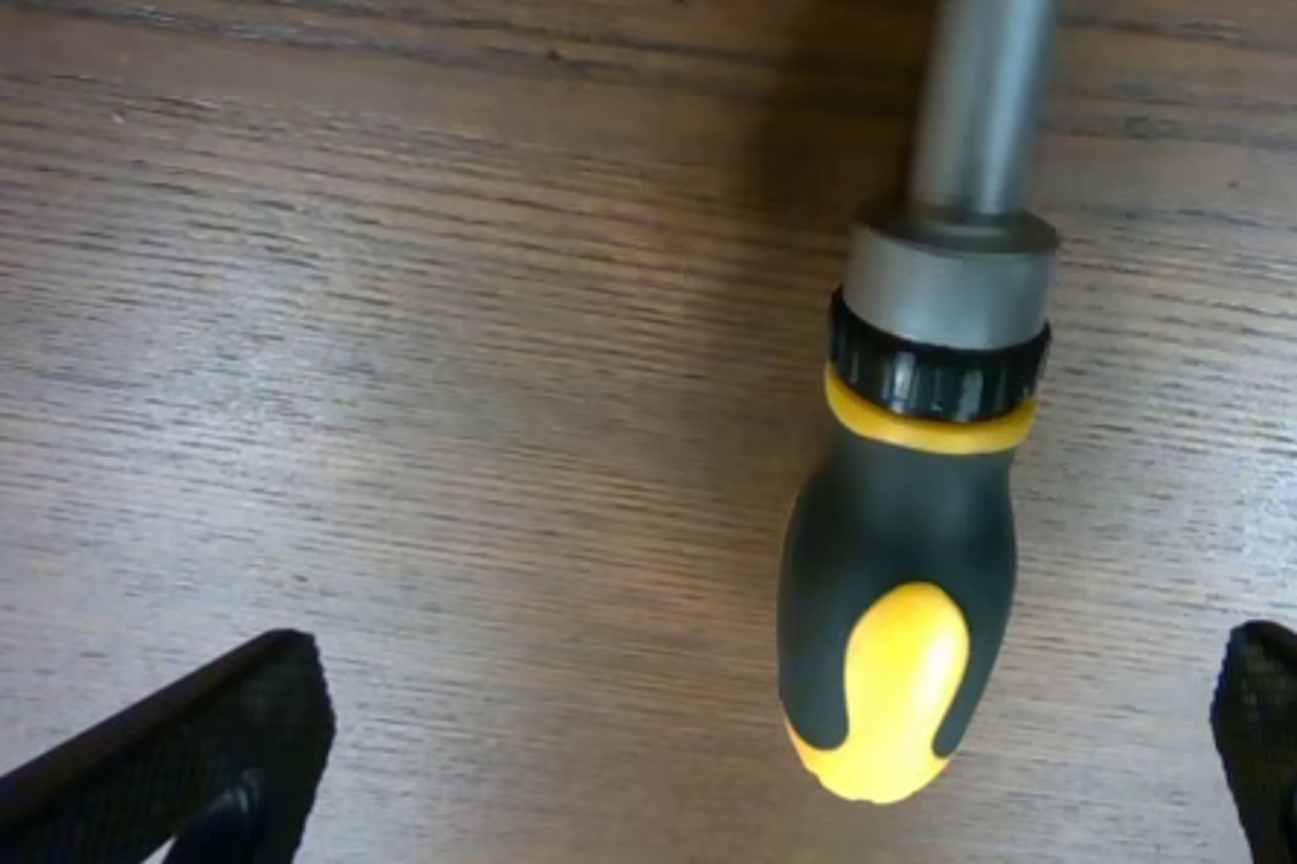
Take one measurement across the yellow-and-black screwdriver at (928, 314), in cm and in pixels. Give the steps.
Physical span: about 2.3 cm
Opposite edges: (831, 301), (1047, 332)
Apparent span = sqrt((1047 - 831)^2 + (332 - 301)^2) = 218 px
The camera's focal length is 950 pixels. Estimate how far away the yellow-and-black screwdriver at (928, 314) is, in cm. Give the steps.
Distance from the camera = focal length * physical span / apparent span = 950 * 2.3 / 218 = 10.0 cm
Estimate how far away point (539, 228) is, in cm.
11.8
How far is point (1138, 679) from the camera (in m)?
0.15
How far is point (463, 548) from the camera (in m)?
0.15
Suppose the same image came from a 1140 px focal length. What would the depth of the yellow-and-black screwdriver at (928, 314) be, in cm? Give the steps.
Distance from the camera = focal length * physical span / apparent span = 1140 * 2.3 / 218 = 12.0 cm
